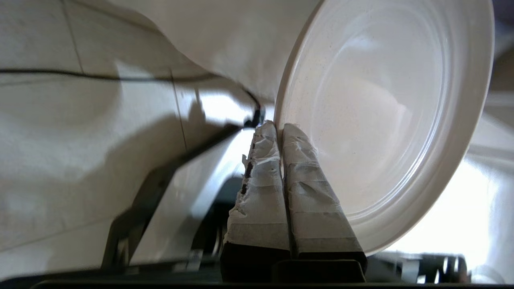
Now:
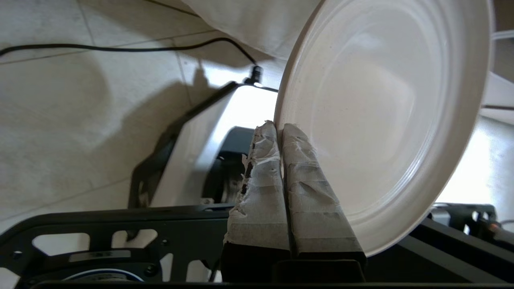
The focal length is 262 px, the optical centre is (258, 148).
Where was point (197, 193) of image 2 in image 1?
[186, 247]
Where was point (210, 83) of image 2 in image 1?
[207, 119]
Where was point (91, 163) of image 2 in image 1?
[66, 200]
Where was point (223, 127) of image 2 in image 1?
[220, 174]
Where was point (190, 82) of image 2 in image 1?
[185, 117]
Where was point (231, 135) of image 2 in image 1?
[228, 184]
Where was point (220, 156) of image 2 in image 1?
[214, 205]
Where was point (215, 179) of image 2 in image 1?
[207, 229]
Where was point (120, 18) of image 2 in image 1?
[114, 45]
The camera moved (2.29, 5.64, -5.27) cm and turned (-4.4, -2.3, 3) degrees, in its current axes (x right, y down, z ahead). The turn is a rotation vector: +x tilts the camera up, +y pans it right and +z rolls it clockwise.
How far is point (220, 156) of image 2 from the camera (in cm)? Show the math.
Match in image 1: (214, 205)
Lens distortion: small
Without the rotation = (214, 205) rotated by (4.4, 2.3, -3) degrees = (228, 186)
Parallax in y = 186 − 156 = 30 px
Pixels from centre = 186 − 148 = 38 px
Depth = (focal length × move down − pixels from centre × move ahead) ÷ parallax = (262 × 5.64 − 38 × (-5.27)) ÷ 30 = (1477.68 − (-200.26)) ÷ 30 = 1677.94 ÷ 30 = 55.9 cm
